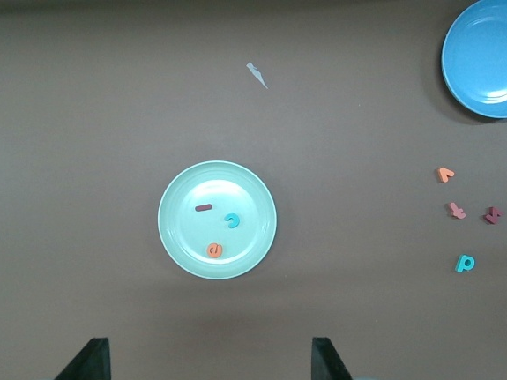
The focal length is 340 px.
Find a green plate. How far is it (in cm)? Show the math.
Pixel: (174, 242)
Edge pixels: (158, 220), (277, 220)
Size in pixels = 277 - 158 = 119 px
True size ~ 19.9 cm
Distance from the camera = focal length * true size / size in pixels = 340 * 19.9 / 119 = 56.9 cm
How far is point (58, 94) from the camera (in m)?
0.59
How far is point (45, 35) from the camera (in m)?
0.58
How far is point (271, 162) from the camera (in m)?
0.59
